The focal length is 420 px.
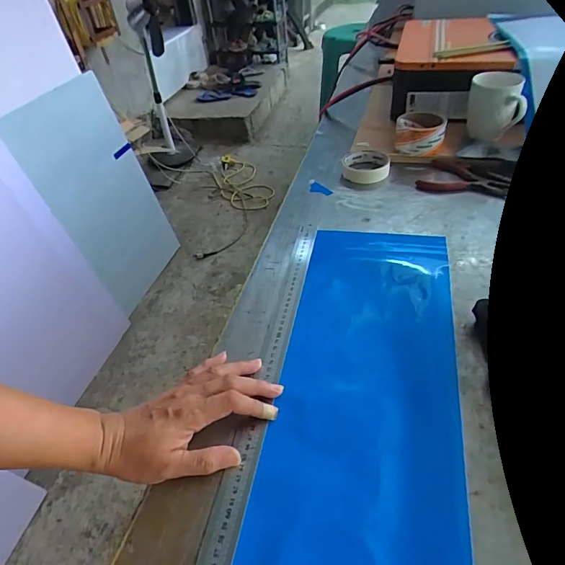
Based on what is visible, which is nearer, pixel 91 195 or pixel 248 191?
pixel 91 195

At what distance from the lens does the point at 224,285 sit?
1.665 meters

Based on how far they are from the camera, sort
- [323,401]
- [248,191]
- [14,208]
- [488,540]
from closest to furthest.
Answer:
[488,540], [323,401], [14,208], [248,191]

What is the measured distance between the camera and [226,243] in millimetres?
1870

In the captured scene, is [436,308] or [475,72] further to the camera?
[475,72]

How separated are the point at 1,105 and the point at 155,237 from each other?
631 millimetres

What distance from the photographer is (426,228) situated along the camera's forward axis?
24.26 inches

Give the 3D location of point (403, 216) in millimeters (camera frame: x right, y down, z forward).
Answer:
(185, -101, 638)

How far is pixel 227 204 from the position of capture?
2.100 metres

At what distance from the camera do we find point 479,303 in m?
0.477

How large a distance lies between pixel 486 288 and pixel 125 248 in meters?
1.316

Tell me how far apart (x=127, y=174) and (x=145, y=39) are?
0.960 m

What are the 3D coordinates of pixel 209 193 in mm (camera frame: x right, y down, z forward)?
(-382, -465, 2182)

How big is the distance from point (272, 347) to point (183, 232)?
1.557m

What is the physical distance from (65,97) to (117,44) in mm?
1017

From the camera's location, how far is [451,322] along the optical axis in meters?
0.483

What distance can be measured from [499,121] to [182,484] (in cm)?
74.4

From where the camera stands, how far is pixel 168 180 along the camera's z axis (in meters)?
2.198

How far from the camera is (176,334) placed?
58.89 inches

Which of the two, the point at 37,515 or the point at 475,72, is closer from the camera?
the point at 475,72

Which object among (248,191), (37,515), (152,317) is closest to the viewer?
(37,515)

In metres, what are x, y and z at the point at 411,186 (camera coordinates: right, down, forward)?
(0.219, -0.163, 0.705)

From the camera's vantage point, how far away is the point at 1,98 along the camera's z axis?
116.9 centimetres
